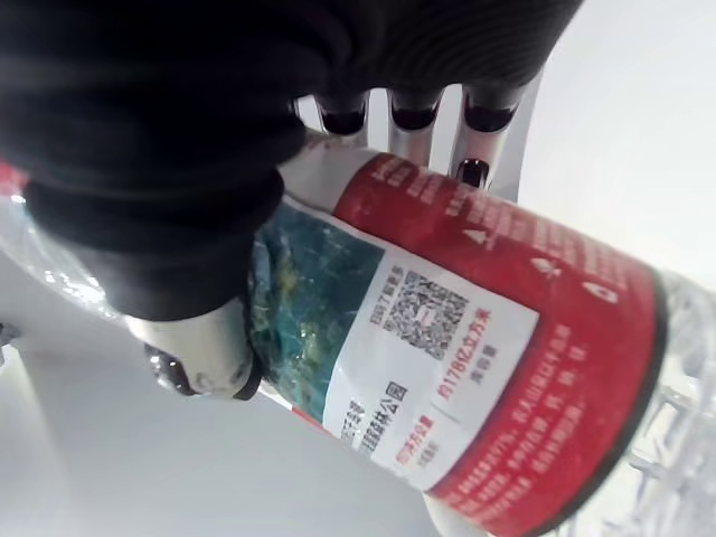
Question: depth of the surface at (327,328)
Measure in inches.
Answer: 2.9 inches

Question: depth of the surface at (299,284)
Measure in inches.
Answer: 3.0 inches

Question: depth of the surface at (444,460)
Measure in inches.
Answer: 2.8 inches

